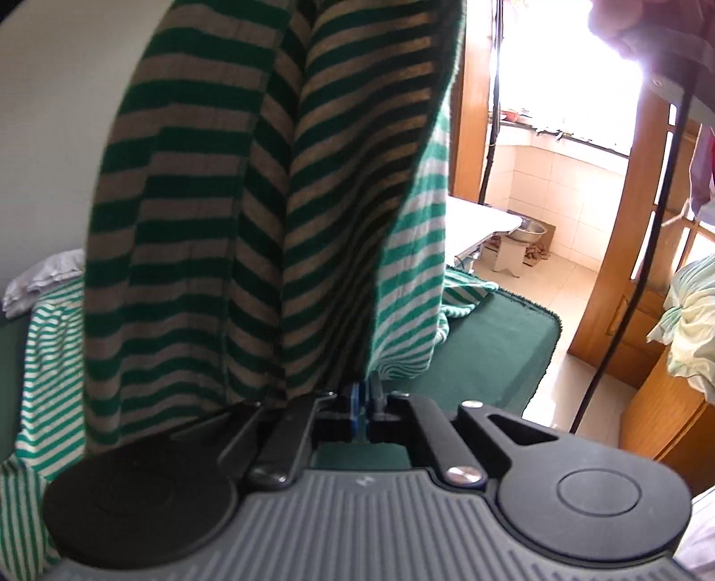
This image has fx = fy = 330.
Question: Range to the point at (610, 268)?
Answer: Approximately 119.7 cm.

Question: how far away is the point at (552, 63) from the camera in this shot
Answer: Its depth is about 160.2 cm.

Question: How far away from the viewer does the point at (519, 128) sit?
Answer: About 192.4 cm from the camera.

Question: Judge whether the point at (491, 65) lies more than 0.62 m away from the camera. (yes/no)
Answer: Yes.

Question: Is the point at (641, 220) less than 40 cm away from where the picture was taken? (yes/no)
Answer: No.

